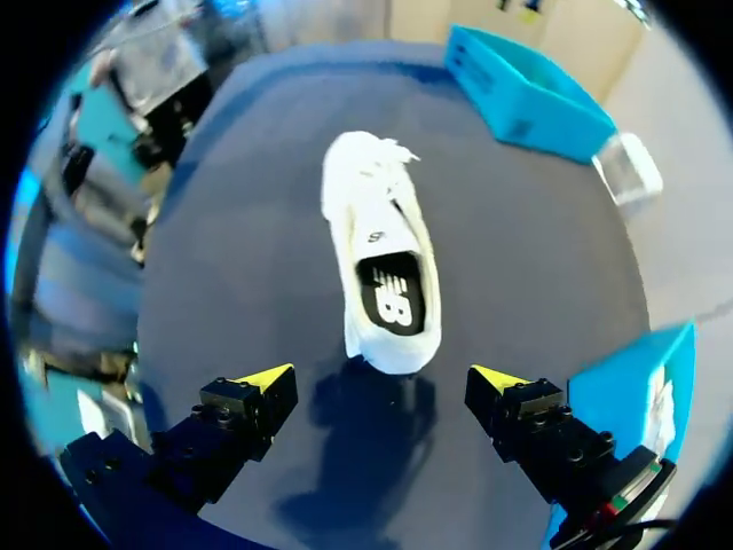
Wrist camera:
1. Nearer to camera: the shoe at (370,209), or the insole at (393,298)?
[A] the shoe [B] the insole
A
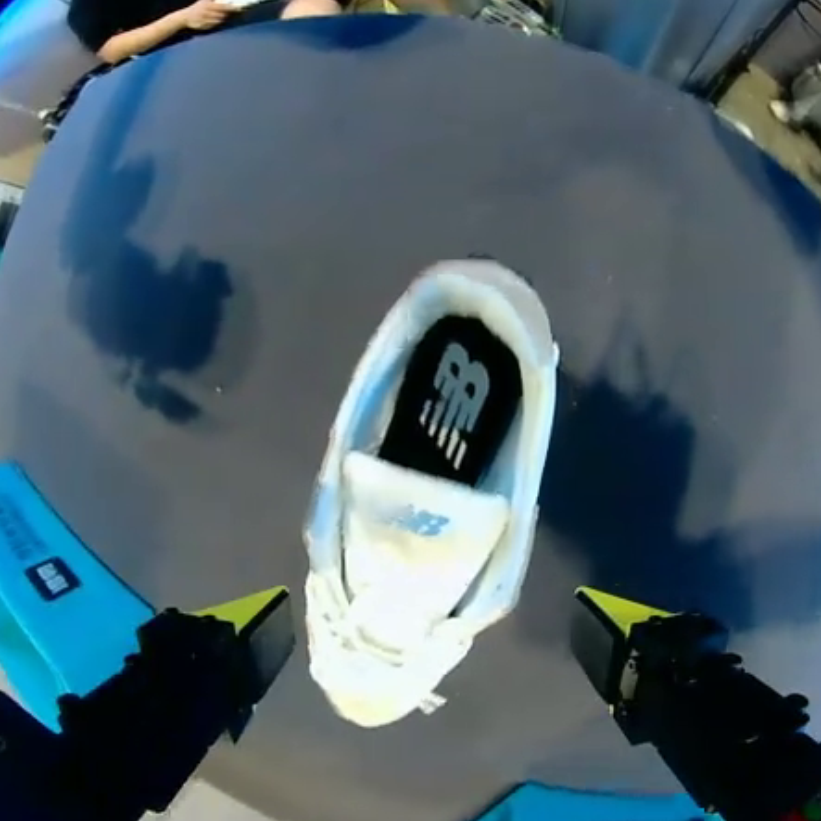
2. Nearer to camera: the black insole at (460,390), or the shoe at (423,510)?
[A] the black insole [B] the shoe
B
